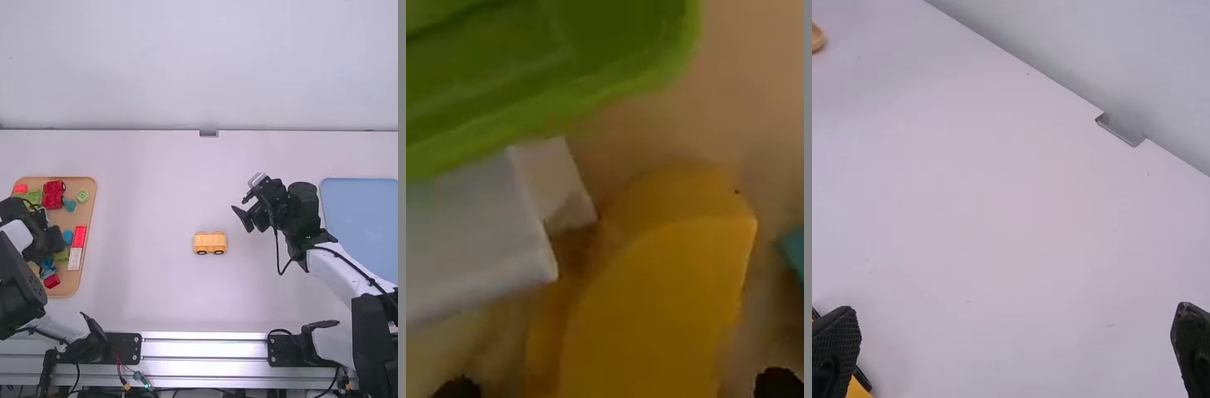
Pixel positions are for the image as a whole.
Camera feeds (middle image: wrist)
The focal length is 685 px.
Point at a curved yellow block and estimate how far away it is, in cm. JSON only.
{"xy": [646, 349], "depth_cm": 8.2}
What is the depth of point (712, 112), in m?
0.107
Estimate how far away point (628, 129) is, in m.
0.108
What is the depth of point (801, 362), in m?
0.104
